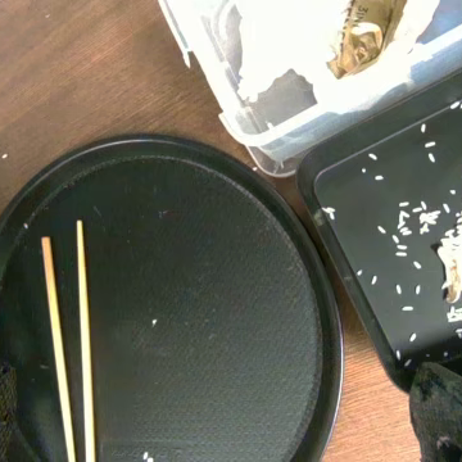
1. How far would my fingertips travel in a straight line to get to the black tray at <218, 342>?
26.4 cm
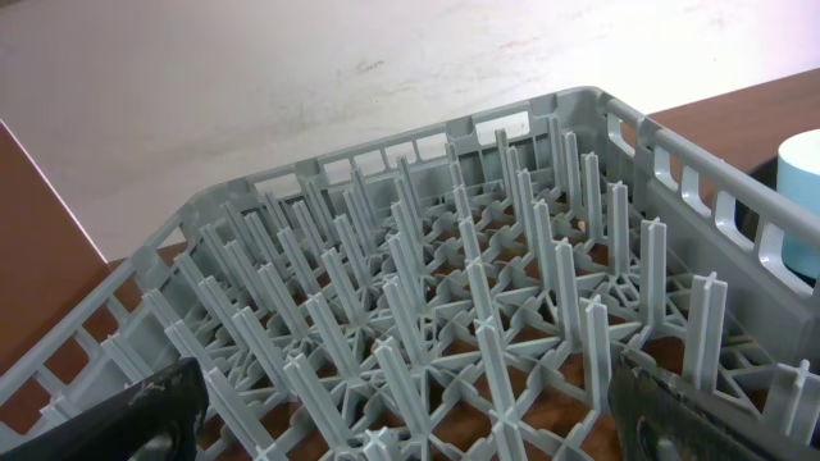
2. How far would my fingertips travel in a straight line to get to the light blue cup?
31.3 cm
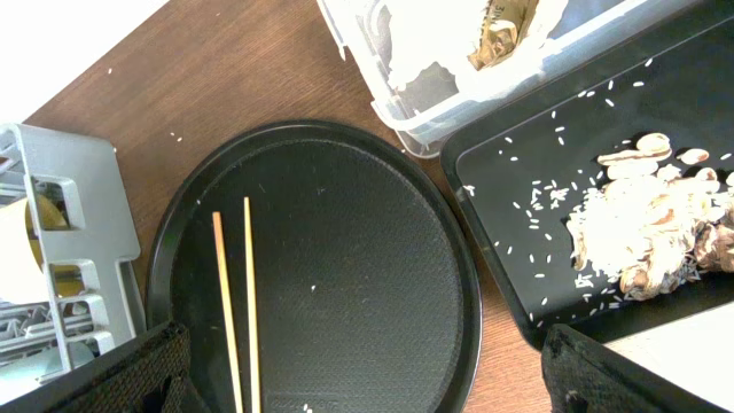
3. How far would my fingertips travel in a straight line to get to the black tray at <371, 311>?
26.5 cm
